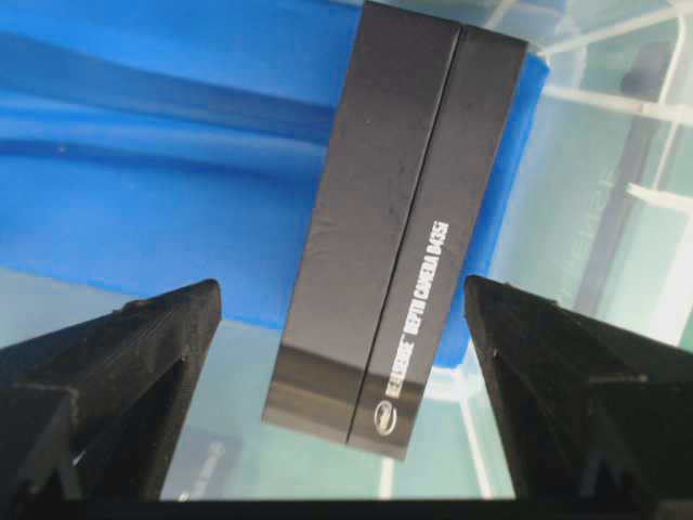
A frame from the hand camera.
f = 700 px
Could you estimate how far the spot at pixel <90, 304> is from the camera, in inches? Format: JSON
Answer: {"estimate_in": 14.3}
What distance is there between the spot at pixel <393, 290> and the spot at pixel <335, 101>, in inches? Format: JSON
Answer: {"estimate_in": 4.5}
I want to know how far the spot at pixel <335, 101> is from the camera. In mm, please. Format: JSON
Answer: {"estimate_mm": 307}
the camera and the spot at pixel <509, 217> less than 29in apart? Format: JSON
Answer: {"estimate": true}
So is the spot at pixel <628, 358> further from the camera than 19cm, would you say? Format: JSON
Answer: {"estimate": false}
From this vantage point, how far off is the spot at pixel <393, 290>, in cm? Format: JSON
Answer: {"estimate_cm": 22.8}
